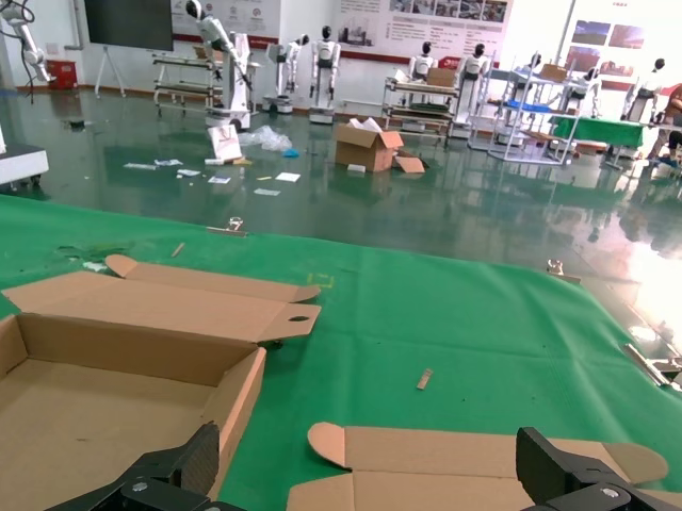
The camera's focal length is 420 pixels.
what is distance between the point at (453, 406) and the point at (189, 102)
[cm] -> 686.3
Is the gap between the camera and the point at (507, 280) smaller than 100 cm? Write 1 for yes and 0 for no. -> 1
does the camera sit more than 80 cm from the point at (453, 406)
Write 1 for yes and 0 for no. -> 0
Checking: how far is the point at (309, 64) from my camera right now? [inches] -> 246.5
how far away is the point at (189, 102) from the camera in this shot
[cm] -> 631.1
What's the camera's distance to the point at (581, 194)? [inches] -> 171.1
